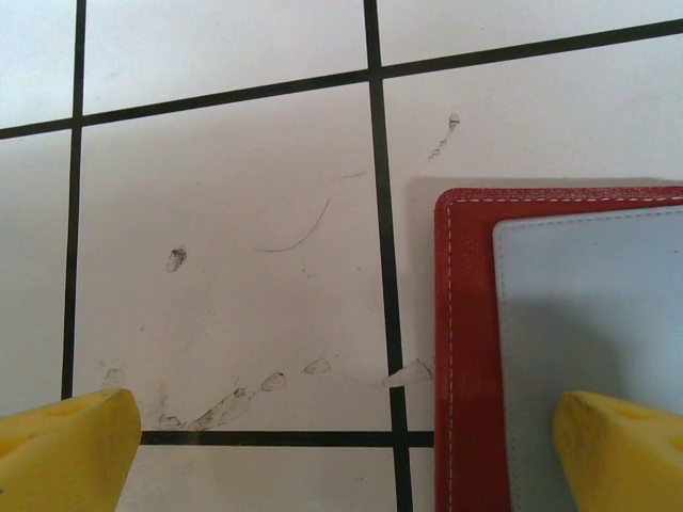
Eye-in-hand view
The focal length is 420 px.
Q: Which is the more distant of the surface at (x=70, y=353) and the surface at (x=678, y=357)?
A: The surface at (x=70, y=353) is more distant.
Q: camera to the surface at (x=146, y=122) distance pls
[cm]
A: It's roughly 13.4 cm from the lens.
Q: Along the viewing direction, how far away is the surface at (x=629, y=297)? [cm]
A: It's about 9.5 cm away.
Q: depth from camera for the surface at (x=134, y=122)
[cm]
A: I'd say 13.5 cm.
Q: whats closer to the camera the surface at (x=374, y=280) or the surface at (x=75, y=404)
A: The surface at (x=75, y=404) is closest.
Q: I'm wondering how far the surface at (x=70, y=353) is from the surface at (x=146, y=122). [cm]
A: Just about 7.6 cm.
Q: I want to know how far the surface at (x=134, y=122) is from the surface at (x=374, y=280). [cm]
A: It comes to 9.2 cm.
